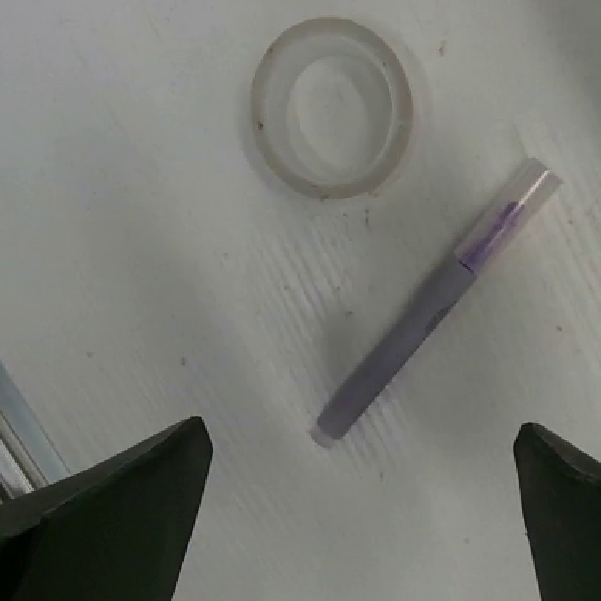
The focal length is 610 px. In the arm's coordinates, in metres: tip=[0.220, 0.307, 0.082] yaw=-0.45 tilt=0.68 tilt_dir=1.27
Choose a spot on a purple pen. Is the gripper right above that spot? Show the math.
Purple pen: at (425, 320)
Spot straight below the gripper: (389, 377)
Offset right in the picture ≈ 0.012 m
Offset up in the picture ≈ 0.020 m
Picture right, in the arm's axes = (cos(yaw), sin(yaw)) = (cos(-0.45), sin(-0.45)) = (0.900, -0.435)
Picture up, in the arm's axes = (-sin(yaw), cos(yaw)) = (0.435, 0.900)
Move = offset right × picture right + offset up × picture up = 0.012 × (0.900, -0.435) + 0.020 × (0.435, 0.900) = (0.019, 0.013) m
Target = tip + move = (0.220, 0.307) + (0.019, 0.013) = (0.239, 0.320) m
Length of the move = √(0.019² + 0.013²) = 0.023 m
Lined up (within 0.02 m)? 0.023 ≥ 0.02, so no
